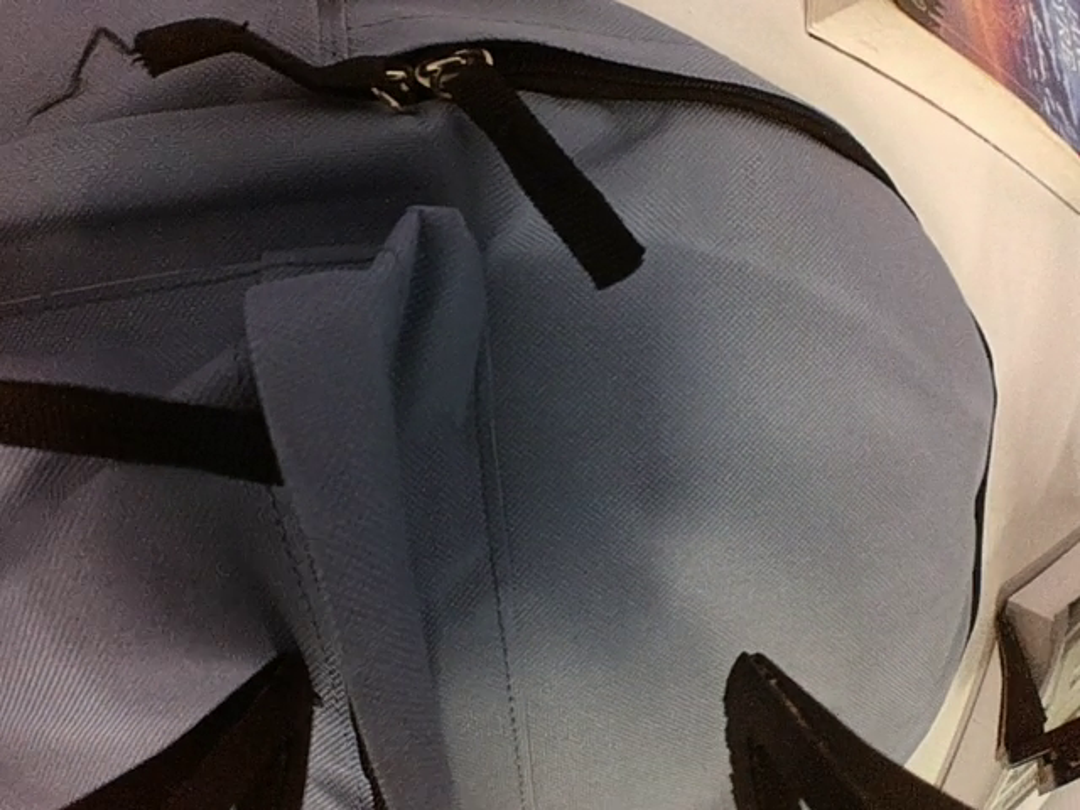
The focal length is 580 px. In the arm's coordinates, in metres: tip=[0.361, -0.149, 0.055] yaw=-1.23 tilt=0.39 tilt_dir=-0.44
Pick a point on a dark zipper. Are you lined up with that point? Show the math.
Dark zipper: pixel (481, 75)
Spot straight below the gripper: (501, 629)
Gap right in the picture ≈ -0.003 m
Gap up in the picture ≈ 0.108 m
Picture right, in the arm's axes = (cos(yaw), sin(yaw)) = (cos(-1.23), sin(-1.23)) = (0.334, -0.942)
Picture up, in the arm's axes = (-sin(yaw), cos(yaw)) = (0.942, 0.334)
Move = gap right × picture right + gap up × picture up = -0.003 × (0.334, -0.942) + 0.108 × (0.942, 0.334) = (0.101, 0.039) m
Goal = tip + move = (0.361, -0.149) + (0.101, 0.039) = (0.462, -0.110) m
Distance to move = √(0.101² + 0.039²) = 0.108 m
Lined up (within 0.02 m)? 0.108 ≥ 0.02, so no
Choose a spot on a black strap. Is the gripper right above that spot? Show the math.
Black strap: pixel (129, 429)
Spot straight below the gripper: (501, 629)
Gap right in the picture ≈ -0.057 m
Gap up in the picture ≈ 0.052 m
Picture right, in the arm's axes = (cos(yaw), sin(yaw)) = (cos(-1.23), sin(-1.23)) = (0.334, -0.942)
Picture up, in the arm's axes = (-sin(yaw), cos(yaw)) = (0.942, 0.334)
Move = gap right × picture right + gap up × picture up = -0.057 × (0.334, -0.942) + 0.052 × (0.942, 0.334) = (0.030, 0.071) m
Goal = tip + move = (0.361, -0.149) + (0.030, 0.071) = (0.391, -0.078) m
Distance to move = √(0.030² + 0.071²) = 0.077 m
Lined up (within 0.02 m)? 0.077 ≥ 0.02, so no
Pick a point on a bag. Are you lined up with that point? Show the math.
Bag: pixel (485, 370)
Spot straight below the gripper: (501, 629)
Gap right in the picture ≈ -0.002 m
Gap up in the picture ≈ 0.053 m
Picture right, in the arm's axes = (cos(yaw), sin(yaw)) = (cos(-1.23), sin(-1.23)) = (0.334, -0.942)
Picture up, in the arm's axes = (-sin(yaw), cos(yaw)) = (0.942, 0.334)
Move = gap right × picture right + gap up × picture up = -0.002 × (0.334, -0.942) + 0.053 × (0.942, 0.334) = (0.049, 0.020) m
Goal = tip + move = (0.361, -0.149) + (0.049, 0.020) = (0.410, -0.129) m
Distance to move = √(0.049² + 0.020²) = 0.053 m
Lined up (within 0.02 m)? 0.053 ≥ 0.02, so no
